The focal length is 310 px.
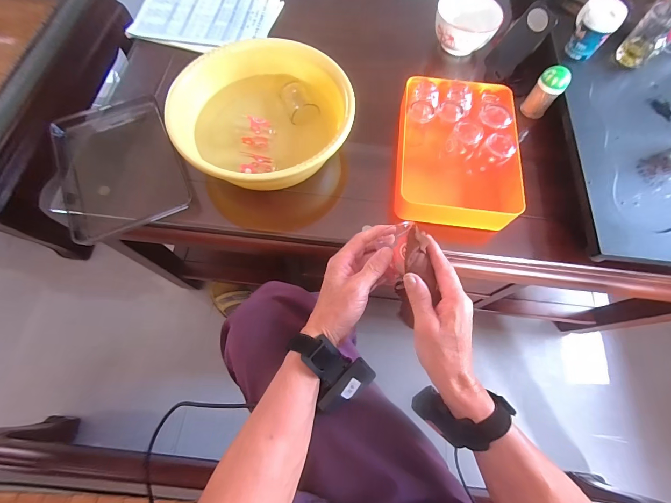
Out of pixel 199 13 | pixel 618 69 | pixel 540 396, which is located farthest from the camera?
pixel 540 396

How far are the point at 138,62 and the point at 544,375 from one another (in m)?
1.334

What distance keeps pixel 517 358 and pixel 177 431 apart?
98.2cm

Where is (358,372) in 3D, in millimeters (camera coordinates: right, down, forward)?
(26, 137, 350)

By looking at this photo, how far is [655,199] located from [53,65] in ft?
4.513

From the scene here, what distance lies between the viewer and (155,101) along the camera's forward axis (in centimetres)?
57.7

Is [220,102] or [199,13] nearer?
[220,102]

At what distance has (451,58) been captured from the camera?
0.697m

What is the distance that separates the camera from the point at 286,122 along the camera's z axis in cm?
55.7

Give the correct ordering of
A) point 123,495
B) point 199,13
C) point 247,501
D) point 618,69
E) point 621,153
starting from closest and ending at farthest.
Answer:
point 247,501 < point 123,495 < point 621,153 < point 618,69 < point 199,13

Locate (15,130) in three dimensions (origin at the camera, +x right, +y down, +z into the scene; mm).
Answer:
(-794, -300, 770)

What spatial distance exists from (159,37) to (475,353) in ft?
3.668

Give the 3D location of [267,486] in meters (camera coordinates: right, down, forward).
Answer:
(-0.064, 0.223, 0.293)

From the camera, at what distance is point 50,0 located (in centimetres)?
85.1

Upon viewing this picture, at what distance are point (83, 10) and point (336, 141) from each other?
1.005 metres

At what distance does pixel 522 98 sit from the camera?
61.4 centimetres

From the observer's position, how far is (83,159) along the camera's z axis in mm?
544

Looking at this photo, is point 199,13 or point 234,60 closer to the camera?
point 234,60

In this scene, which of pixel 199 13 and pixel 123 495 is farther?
pixel 199 13

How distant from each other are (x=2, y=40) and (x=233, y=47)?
0.748m

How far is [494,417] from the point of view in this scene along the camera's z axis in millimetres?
308

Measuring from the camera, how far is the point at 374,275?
35.0 centimetres

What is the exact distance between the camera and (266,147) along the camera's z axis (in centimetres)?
54.4
